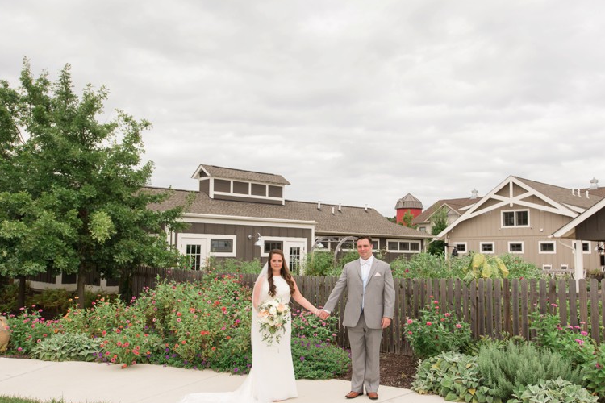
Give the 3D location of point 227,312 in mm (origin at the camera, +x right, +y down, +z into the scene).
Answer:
(-1203, 1790, 7582)

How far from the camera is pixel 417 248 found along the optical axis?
34118 mm

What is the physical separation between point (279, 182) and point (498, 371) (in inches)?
835

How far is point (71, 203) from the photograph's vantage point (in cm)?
1088

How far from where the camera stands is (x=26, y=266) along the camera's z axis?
9.95 metres

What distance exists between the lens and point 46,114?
36.8 ft

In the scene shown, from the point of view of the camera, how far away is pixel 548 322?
5726 millimetres

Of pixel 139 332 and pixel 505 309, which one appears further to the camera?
pixel 139 332

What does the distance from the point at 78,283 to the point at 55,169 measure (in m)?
2.74

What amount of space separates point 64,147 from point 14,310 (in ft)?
19.3

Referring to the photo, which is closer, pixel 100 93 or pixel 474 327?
pixel 474 327

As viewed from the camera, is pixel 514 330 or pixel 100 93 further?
pixel 100 93

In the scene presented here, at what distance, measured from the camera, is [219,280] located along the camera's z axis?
9752 millimetres

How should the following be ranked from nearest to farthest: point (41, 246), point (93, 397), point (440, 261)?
point (93, 397) → point (41, 246) → point (440, 261)

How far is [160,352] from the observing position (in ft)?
25.9

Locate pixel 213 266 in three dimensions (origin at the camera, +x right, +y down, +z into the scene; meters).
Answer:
(-2.84, 2.10, 15.23)

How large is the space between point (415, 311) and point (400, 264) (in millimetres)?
4622

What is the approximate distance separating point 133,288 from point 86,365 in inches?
209

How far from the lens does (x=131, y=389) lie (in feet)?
19.7

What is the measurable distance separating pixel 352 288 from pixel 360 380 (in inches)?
42.7

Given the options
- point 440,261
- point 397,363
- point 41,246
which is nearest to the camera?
point 397,363

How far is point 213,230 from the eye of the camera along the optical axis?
67.7 feet

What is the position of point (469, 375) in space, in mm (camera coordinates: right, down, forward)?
(1996, 2084, 5407)
